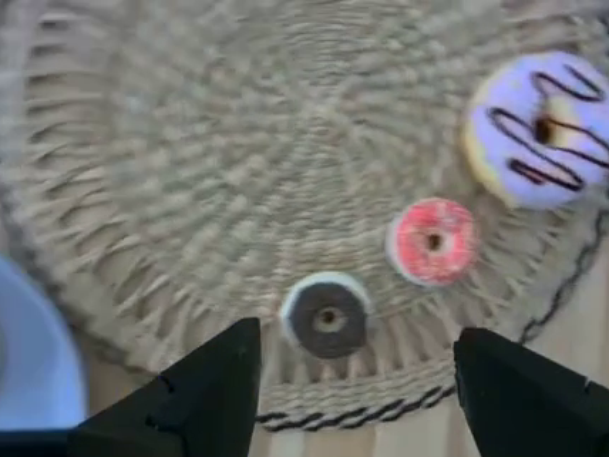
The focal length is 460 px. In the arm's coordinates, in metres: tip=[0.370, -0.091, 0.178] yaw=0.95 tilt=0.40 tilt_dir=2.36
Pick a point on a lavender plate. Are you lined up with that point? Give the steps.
Lavender plate: pixel (37, 392)
Spot straight below the gripper: (324, 307)
Gap right in the picture ~ -0.165 m
Gap up in the picture ~ -0.050 m
Picture right, in the arm's axes = (cos(yaw), sin(yaw)) = (cos(0.95), sin(0.95)) = (0.582, 0.813)
Picture up, in the arm's axes = (-sin(yaw), cos(yaw)) = (-0.813, 0.582)
Move = gap right * picture right + gap up * picture up = -0.165 * (0.582, 0.813) + (-0.050) * (-0.813, 0.582) = (-0.055, -0.163) m
Goal = tip + move = (0.370, -0.091) + (-0.055, -0.163) = (0.315, -0.254) m
Length of the move = sqrt((-0.055)**2 + (-0.163)**2) = 0.172 m
Lined up (within 0.02 m)? 0.172 >= 0.02, so no
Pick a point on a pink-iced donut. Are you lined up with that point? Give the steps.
Pink-iced donut: pixel (433, 229)
Spot straight below the gripper: (324, 307)
Gap right in the picture ~ 0.059 m
Gap up in the picture ~ 0.042 m
Picture right, in the arm's axes = (cos(yaw), sin(yaw)) = (cos(0.95), sin(0.95)) = (0.582, 0.813)
Picture up, in the arm's axes = (-sin(yaw), cos(yaw)) = (-0.813, 0.582)
Move = gap right * picture right + gap up * picture up = 0.059 * (0.582, 0.813) + 0.042 * (-0.813, 0.582) = (0.000, 0.072) m
Goal = tip + move = (0.370, -0.091) + (0.000, 0.072) = (0.370, -0.019) m
Length of the move = sqrt(0.000**2 + 0.072**2) = 0.072 m
Lined up (within 0.02 m)? 0.072 >= 0.02, so no
